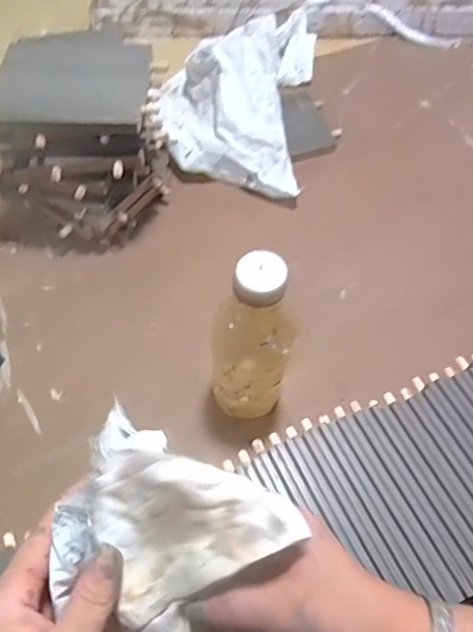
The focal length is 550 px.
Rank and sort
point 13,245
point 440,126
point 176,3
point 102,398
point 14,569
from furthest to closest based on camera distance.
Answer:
point 176,3
point 440,126
point 13,245
point 102,398
point 14,569

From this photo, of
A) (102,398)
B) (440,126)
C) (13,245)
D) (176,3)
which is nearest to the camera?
(102,398)

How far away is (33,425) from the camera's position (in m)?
0.558

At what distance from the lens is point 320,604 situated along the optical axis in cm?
26.3

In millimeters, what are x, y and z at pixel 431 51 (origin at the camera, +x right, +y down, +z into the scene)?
(294, -395, 895)

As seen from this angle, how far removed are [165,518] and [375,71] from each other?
77.4cm

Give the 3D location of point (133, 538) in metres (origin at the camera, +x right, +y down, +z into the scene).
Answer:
(-0.055, 0.119, 0.276)

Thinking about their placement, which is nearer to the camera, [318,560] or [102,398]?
[318,560]

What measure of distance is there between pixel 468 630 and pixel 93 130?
51.4 cm

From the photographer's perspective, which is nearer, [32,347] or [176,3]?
[32,347]

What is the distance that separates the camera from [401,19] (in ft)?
2.929

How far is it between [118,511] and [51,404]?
0.323m

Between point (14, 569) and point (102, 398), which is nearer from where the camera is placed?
point (14, 569)

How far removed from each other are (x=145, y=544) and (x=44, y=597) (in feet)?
0.188

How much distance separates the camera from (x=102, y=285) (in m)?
0.652

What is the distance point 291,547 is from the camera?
0.913 ft

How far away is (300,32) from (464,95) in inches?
9.97

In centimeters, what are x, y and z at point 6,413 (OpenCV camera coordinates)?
(-24.6, 10.5, 56.6)

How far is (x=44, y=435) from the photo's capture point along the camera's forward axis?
550 millimetres

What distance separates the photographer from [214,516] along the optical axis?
0.911ft

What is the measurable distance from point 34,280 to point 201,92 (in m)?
0.354

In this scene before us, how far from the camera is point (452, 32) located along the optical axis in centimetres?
89.8

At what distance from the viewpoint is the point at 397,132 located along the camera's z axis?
2.635 feet
